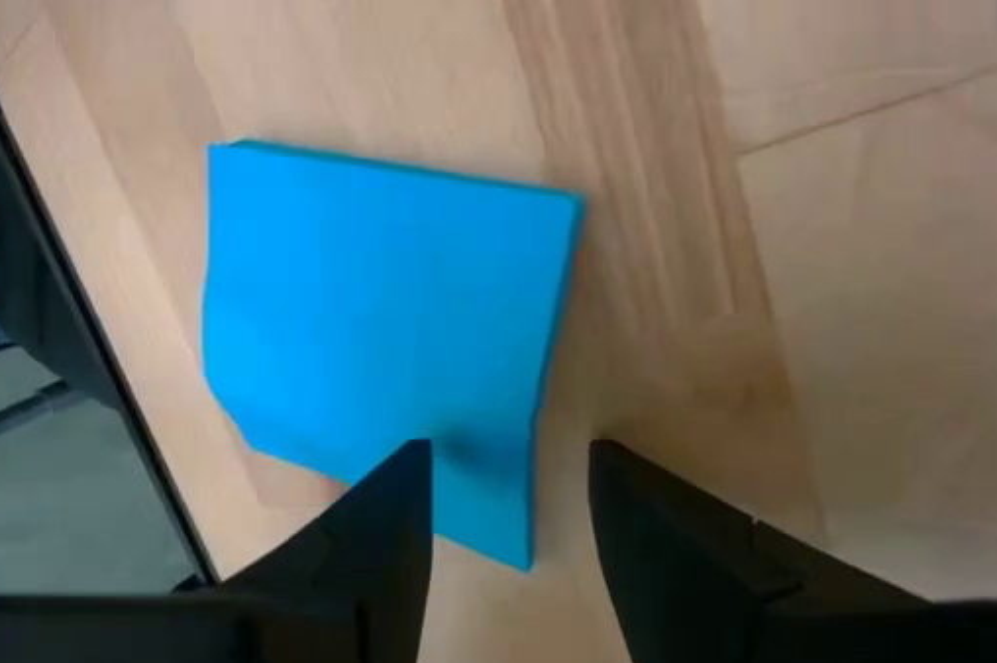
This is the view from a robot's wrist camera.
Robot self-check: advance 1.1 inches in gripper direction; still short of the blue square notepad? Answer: No.
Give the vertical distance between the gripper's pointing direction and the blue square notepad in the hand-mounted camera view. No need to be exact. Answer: 1 inch up.
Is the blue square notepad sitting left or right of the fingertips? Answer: Left.
